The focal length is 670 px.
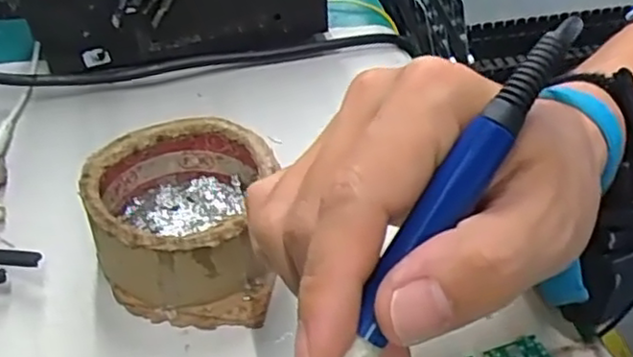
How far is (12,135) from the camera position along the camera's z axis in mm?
367

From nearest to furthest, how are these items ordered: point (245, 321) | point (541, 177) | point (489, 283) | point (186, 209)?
point (489, 283), point (541, 177), point (245, 321), point (186, 209)

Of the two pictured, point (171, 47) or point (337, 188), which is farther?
point (171, 47)

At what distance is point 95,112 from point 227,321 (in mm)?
175

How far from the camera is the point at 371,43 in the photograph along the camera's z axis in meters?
0.44

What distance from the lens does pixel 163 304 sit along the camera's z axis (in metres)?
0.28

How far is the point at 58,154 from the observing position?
14.54 inches

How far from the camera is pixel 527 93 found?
0.18 m

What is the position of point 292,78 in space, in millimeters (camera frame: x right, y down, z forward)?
(-16, -65, 431)

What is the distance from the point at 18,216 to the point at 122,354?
10.2 cm

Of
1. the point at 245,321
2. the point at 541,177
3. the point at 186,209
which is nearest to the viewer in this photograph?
the point at 541,177

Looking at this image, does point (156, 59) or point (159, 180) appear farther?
point (156, 59)

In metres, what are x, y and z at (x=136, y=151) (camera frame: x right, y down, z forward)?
(-0.084, -0.013, 0.312)

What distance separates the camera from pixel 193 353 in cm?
27.5

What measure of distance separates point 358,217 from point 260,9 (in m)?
0.28

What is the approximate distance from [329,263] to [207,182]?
178 mm

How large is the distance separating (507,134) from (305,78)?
269mm

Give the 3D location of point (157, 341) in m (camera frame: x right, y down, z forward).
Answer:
(-0.067, 0.068, 0.280)

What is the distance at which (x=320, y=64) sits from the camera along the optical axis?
431mm

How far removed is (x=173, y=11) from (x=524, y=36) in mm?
544

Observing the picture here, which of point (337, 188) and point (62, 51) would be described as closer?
point (337, 188)

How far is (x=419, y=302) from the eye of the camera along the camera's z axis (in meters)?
0.16

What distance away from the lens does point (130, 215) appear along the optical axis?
327 millimetres
